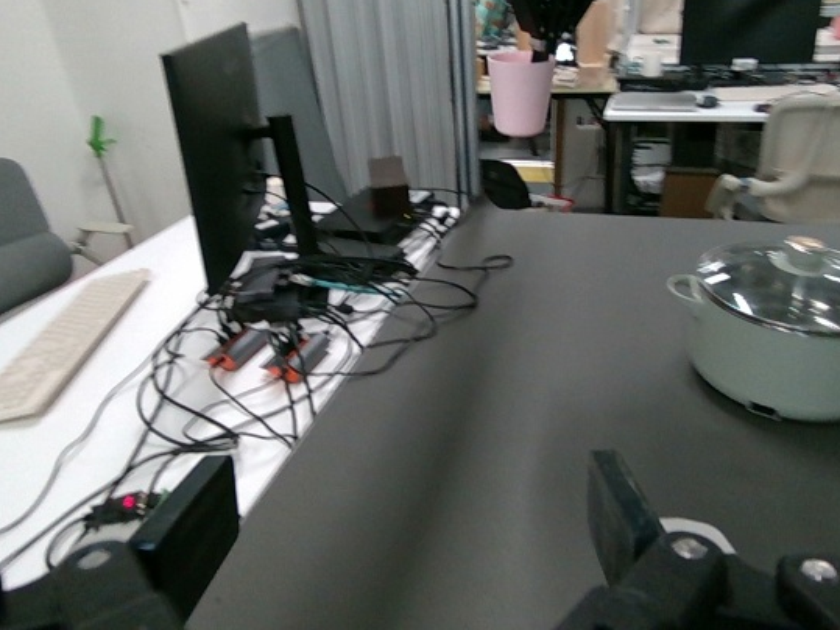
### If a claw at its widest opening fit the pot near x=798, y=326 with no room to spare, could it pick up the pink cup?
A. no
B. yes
B

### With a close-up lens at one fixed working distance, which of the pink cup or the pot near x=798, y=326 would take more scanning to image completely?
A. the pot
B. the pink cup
A

